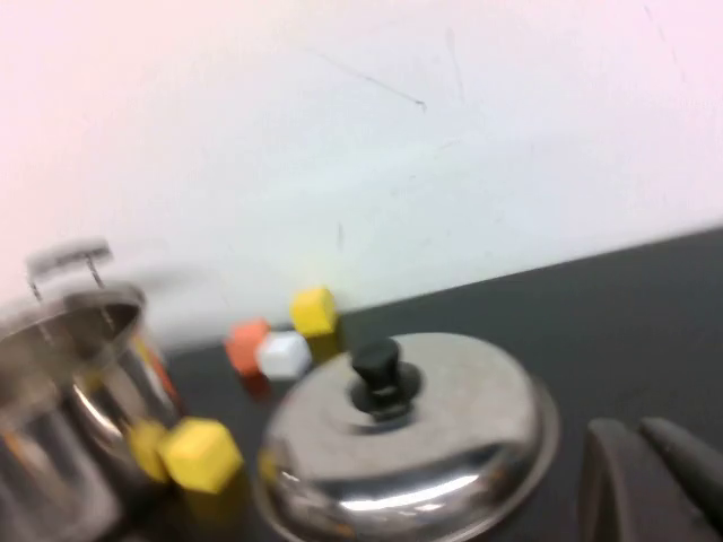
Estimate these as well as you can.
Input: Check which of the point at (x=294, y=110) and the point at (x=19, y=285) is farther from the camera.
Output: point at (x=19, y=285)
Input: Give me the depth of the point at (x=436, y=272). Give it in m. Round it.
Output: 0.70
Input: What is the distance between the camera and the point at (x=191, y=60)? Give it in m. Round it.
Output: 0.62
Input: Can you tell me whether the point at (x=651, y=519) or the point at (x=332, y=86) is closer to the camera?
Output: point at (x=651, y=519)
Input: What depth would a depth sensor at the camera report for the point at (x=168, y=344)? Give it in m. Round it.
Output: 0.77
